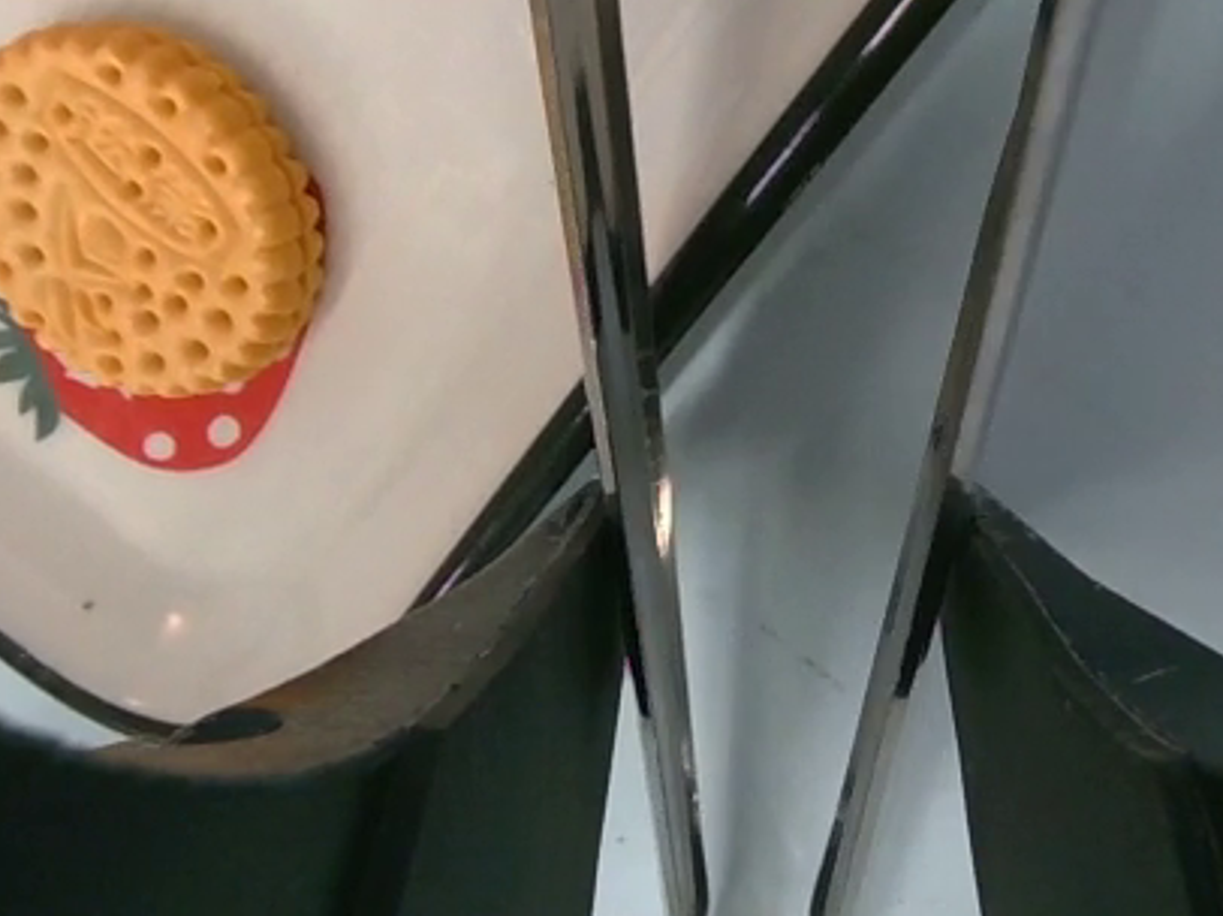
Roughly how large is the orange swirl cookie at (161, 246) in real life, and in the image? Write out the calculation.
Actual span ≈ 4.7 cm
Edges: (23, 38), (247, 374)
Apparent span = √((247 - 23)² + (374 - 38)²) = 404 px
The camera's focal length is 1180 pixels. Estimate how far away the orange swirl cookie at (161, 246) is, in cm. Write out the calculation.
Depth = focal length × actual span / apparent span = 1180 × 4.7 / 404 = 13.7 cm
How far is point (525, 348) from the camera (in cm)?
15.2
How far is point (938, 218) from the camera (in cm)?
13.8
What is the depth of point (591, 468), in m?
0.145
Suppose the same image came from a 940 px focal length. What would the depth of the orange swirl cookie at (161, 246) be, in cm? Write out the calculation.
Depth = focal length × actual span / apparent span = 940 × 4.7 / 404 = 10.9 cm
